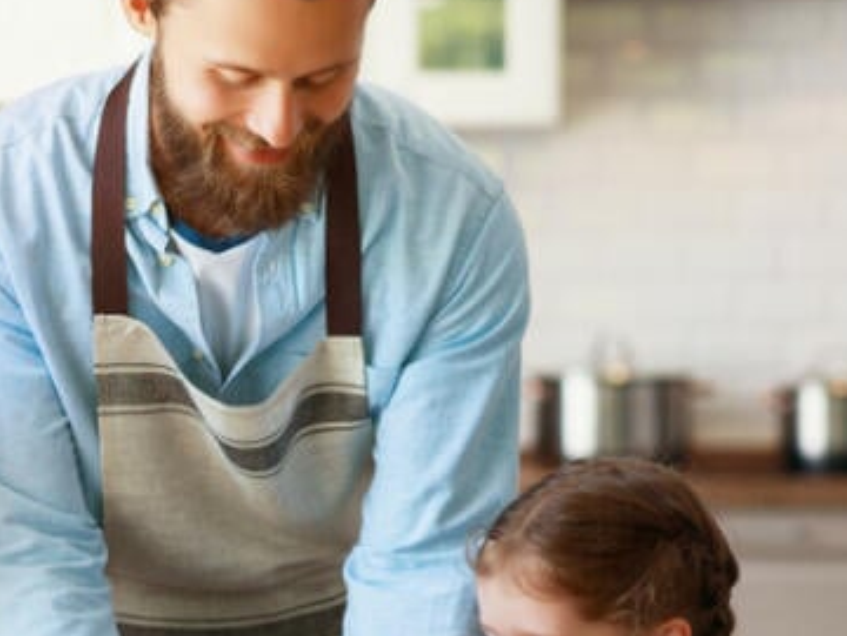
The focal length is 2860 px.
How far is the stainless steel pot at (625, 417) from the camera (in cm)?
530.1
